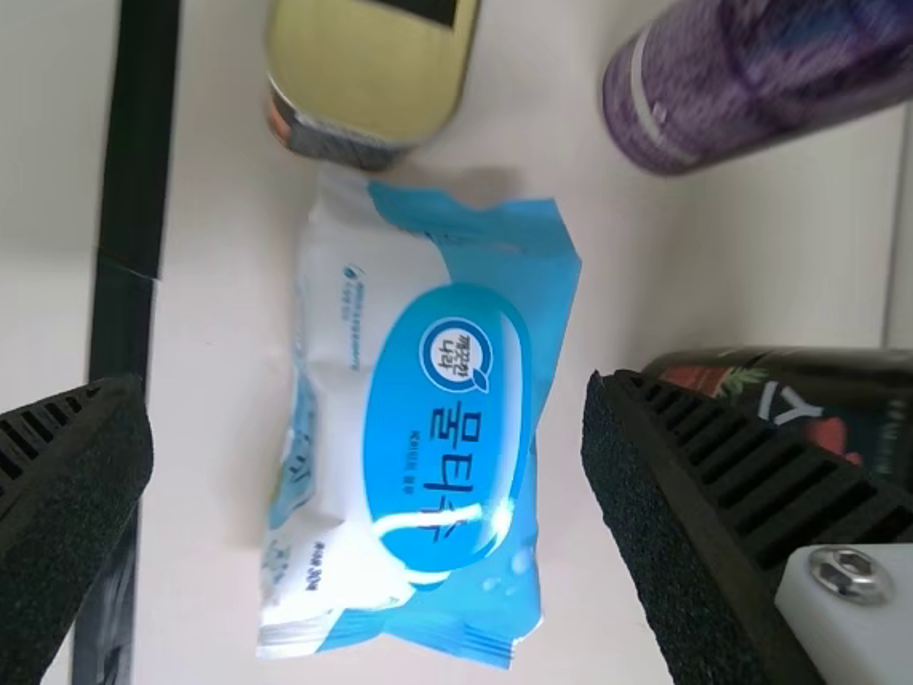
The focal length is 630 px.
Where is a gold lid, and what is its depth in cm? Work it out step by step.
Location: (366, 55)
Endpoints: (267, 56), (467, 56)
Span in the image = 467 - 267 = 200 px
Physical span ≈ 5.5 cm
Distance from the camera = focal length · physical span / span in the image = 630 · 5.5 / 200 = 17.3 cm
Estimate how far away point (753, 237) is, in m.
0.260
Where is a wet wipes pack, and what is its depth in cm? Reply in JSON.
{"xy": [434, 303], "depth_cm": 16.2}
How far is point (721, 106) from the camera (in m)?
0.190
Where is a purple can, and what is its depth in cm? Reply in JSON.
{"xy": [774, 55], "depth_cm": 16.6}
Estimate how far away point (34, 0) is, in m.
0.189
